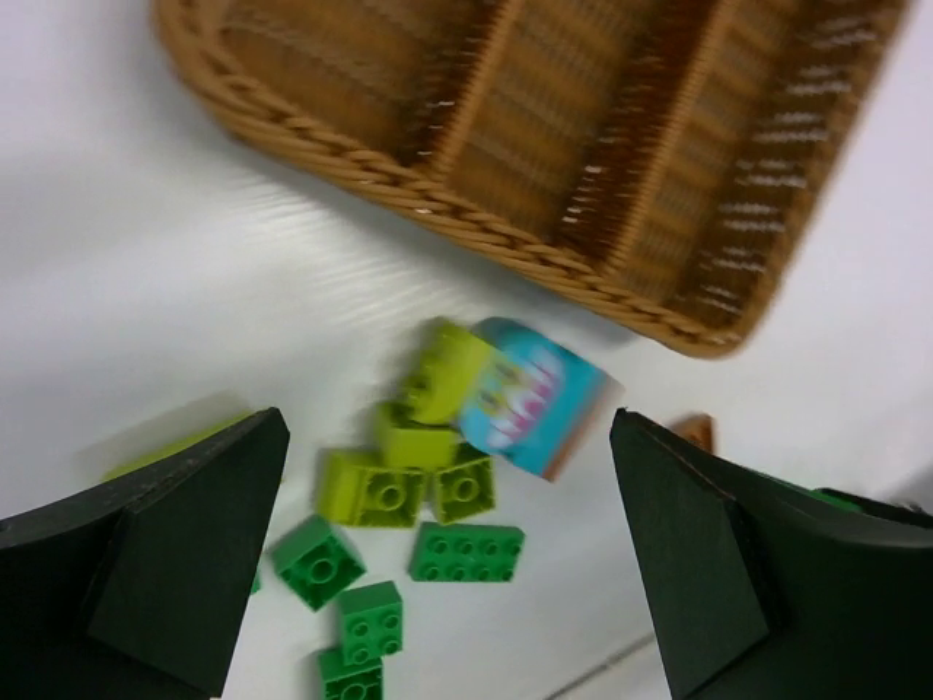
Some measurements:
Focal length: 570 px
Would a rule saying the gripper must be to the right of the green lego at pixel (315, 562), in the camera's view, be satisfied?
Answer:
yes
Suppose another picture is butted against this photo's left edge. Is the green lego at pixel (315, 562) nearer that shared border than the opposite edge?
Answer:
yes
